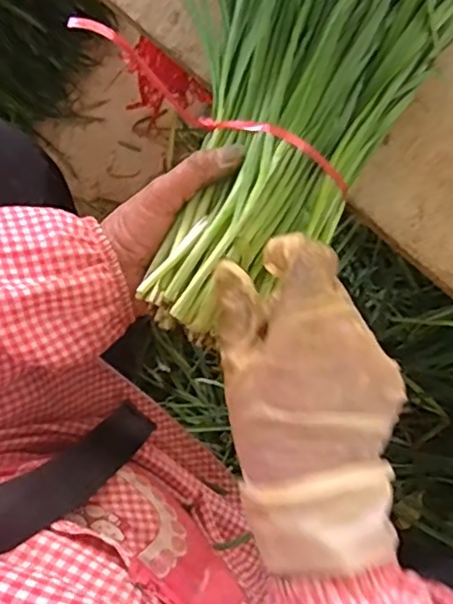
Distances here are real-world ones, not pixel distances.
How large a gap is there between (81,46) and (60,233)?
22.80 inches

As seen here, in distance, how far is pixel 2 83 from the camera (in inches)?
28.97

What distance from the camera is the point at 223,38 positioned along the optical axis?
0.379 metres

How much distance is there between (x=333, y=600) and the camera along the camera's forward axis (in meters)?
0.254

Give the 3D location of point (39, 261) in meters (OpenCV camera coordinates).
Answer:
(-0.105, -0.023, 0.334)

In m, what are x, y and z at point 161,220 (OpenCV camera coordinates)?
(-0.039, -0.048, 0.356)

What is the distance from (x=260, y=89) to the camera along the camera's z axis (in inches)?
14.06

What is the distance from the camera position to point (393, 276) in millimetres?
686

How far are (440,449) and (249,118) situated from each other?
43.0cm

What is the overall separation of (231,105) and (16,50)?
495mm

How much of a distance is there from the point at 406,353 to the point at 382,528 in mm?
404

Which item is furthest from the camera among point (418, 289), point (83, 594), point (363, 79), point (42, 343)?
point (418, 289)

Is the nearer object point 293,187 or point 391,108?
point 293,187

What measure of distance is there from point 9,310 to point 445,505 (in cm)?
48.6

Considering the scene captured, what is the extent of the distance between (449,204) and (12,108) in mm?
552

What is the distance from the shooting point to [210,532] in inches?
17.48

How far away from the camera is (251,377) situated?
27.9 cm

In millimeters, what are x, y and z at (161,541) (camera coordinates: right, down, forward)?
(-39, 136, 356)

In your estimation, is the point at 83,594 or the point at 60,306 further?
the point at 60,306

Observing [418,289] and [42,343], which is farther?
[418,289]

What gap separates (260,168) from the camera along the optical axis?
0.345m

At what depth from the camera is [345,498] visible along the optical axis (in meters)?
0.267

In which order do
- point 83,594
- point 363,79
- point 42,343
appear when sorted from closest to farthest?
point 83,594, point 42,343, point 363,79
